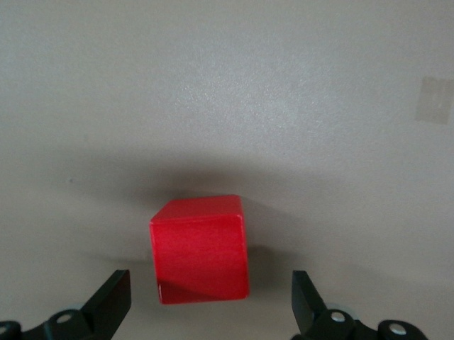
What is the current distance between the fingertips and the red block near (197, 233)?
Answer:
From the end effector fingertips to the red block near (197, 233) it is 1.8 inches.
